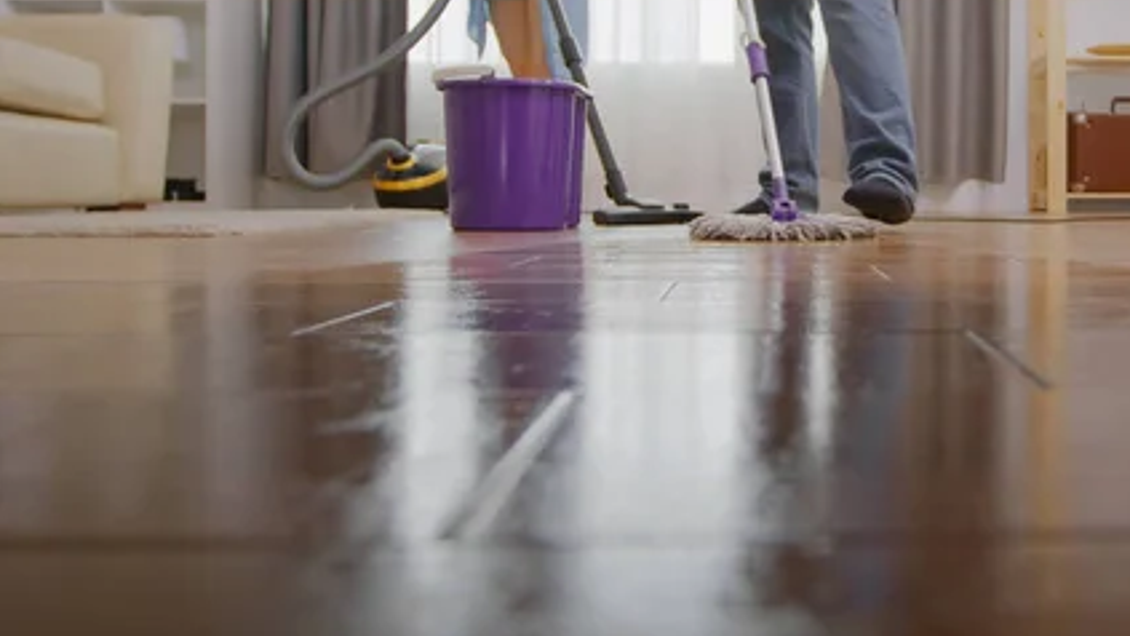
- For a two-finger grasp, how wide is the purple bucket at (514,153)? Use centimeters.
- Maybe 28 centimeters.
